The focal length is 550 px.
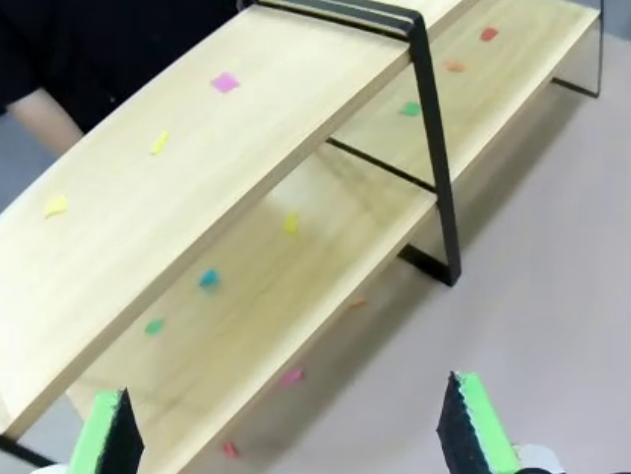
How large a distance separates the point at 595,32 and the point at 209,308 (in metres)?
0.82

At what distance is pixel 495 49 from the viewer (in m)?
0.65

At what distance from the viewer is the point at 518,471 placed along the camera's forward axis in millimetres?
98

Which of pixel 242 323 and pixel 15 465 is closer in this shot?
pixel 242 323

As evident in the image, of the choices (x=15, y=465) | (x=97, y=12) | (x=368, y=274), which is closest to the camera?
(x=368, y=274)

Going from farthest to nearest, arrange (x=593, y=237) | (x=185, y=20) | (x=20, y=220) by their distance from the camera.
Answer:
1. (x=185, y=20)
2. (x=593, y=237)
3. (x=20, y=220)

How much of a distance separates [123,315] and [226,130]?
0.510 ft

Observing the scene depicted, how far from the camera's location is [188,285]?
1.826 ft

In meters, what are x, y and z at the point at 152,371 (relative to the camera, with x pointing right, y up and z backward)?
(-0.157, -0.129, -0.502)

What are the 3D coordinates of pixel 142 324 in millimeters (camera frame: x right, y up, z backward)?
(-177, -90, -540)

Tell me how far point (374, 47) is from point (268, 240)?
0.24 meters

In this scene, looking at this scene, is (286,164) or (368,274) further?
(368,274)

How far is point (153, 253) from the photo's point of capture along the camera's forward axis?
1.120 ft

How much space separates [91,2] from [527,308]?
2.397 ft

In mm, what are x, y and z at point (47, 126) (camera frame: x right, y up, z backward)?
(-435, 185, -813)

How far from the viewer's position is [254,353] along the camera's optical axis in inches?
19.09

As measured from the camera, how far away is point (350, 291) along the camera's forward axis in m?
0.50

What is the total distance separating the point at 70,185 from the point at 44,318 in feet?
0.41

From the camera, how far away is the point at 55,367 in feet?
1.01

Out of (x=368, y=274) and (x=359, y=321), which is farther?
(x=359, y=321)

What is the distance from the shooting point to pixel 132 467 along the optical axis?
123mm

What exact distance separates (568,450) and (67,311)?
48.7 centimetres

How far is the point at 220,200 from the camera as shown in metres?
0.35
